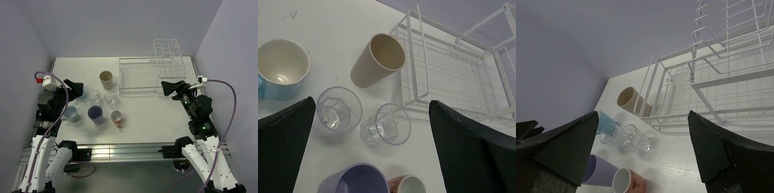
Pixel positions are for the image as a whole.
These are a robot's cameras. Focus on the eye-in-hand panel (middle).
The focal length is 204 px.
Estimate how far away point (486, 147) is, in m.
0.071
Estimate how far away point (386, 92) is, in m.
0.533
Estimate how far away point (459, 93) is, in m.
0.689
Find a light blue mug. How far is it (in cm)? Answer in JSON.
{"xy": [279, 68], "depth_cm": 37.8}
